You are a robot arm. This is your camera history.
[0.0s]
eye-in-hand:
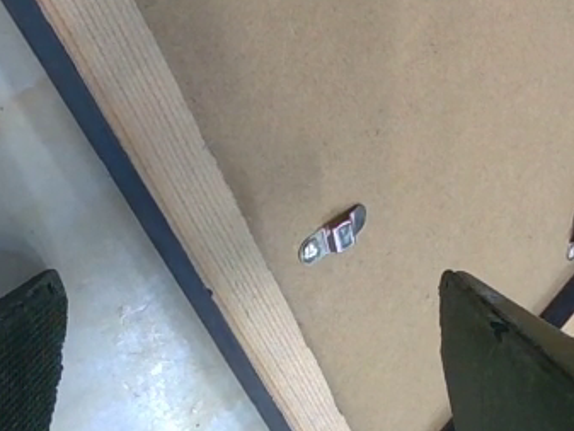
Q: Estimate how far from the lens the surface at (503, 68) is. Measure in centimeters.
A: Looks like 22.3 centimeters.
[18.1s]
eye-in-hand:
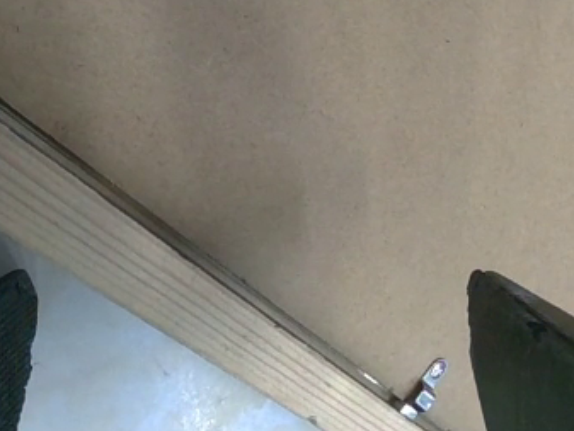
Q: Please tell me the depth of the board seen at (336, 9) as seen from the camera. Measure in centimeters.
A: Estimated at 16.7 centimeters.
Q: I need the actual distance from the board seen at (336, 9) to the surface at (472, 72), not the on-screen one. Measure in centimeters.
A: approx 5.1 centimeters
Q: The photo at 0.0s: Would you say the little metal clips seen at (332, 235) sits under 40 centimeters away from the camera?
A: yes
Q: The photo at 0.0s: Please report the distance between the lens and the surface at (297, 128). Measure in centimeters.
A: Maybe 17.4 centimeters.
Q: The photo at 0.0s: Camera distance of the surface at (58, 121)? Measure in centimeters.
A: 13.8 centimeters or so.
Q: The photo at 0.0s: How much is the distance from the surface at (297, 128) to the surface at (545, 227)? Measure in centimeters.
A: Around 14.3 centimeters.
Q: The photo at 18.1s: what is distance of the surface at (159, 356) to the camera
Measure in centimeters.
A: 17.6 centimeters, roughly.
